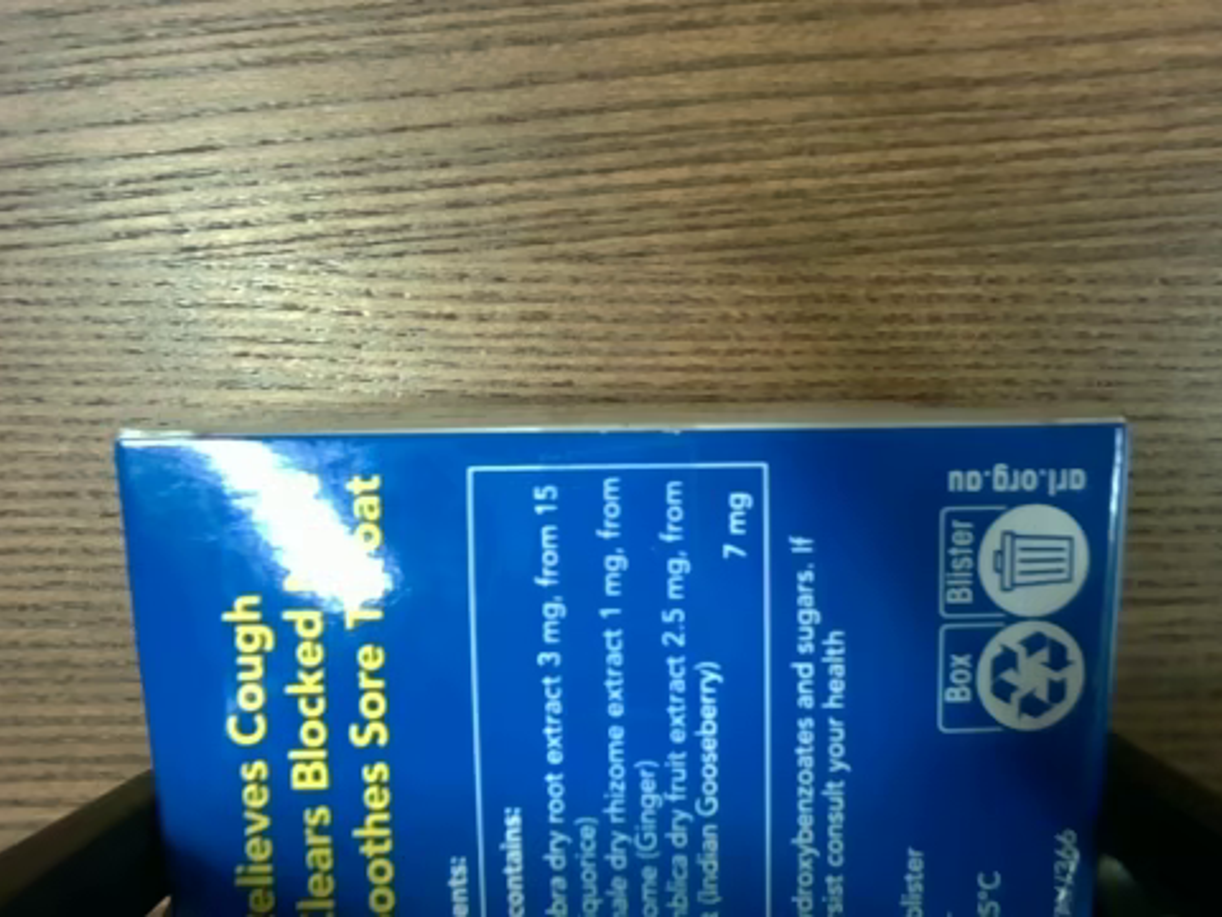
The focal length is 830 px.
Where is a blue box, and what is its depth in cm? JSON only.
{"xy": [673, 666], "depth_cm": 6.6}
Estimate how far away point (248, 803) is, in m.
0.068
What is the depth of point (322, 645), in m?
0.067
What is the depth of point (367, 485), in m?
0.065
